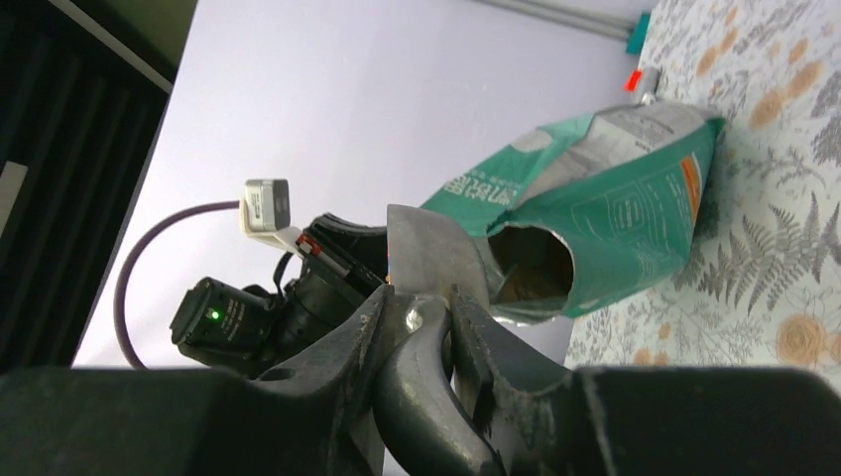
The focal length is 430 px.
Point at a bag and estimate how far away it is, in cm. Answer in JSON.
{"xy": [573, 207], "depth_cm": 33.4}
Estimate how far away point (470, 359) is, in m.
0.091
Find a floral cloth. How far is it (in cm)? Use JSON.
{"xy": [746, 54], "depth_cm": 48.0}
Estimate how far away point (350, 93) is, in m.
0.906
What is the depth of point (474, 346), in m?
0.094
